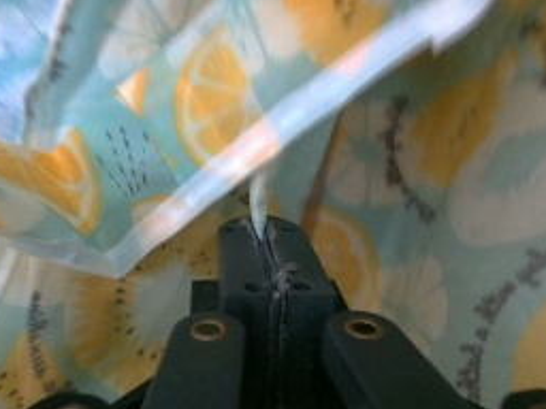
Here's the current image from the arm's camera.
Of the spot at [13, 382] and the spot at [327, 260], the one nearer the lens is the spot at [13, 382].
From the lens, the spot at [167, 188] is about 12 centimetres away.
The Euclidean distance from the spot at [250, 158] to the spot at [199, 50] measures 4 centimetres.
